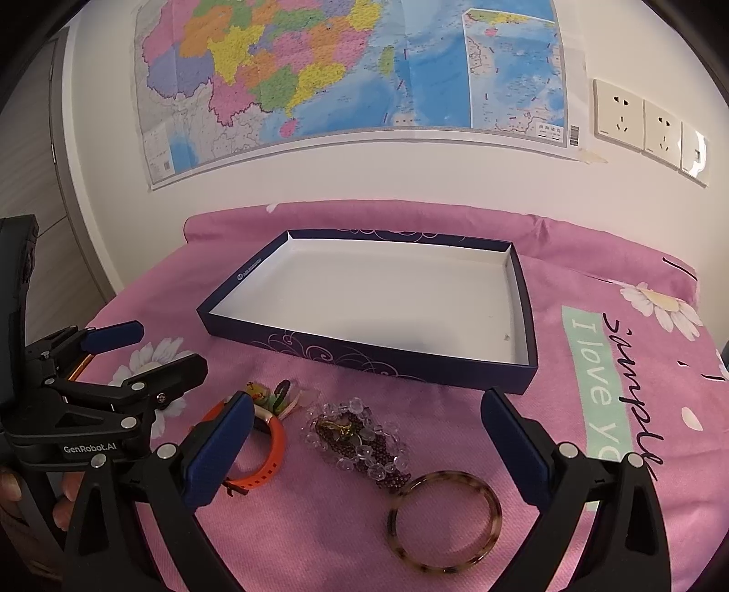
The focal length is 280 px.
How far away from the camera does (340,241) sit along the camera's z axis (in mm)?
357

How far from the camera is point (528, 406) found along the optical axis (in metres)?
0.164

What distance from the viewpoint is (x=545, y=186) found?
0.971 feet

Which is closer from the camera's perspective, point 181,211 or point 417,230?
point 417,230

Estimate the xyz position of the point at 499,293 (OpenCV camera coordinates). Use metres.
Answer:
(0.137, -0.022, 0.263)

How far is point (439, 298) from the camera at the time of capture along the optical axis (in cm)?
26.6

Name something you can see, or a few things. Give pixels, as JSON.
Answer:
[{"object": "watch band", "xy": [274, 453]}, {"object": "bead bracelet", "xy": [359, 439]}]

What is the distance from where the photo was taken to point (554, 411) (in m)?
0.156

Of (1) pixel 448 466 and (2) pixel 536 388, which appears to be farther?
(2) pixel 536 388

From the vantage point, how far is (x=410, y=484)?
0.136 metres

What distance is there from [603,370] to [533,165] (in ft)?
0.901

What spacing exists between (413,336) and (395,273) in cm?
9.9

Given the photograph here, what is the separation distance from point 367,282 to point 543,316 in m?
0.186

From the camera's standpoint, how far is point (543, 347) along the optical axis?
0.669 feet

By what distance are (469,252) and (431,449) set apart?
0.233m

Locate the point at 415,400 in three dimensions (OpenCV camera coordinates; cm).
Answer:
(3.4, 5.8, 18.5)

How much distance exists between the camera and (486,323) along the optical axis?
9.17 inches

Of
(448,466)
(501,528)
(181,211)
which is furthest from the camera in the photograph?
(181,211)
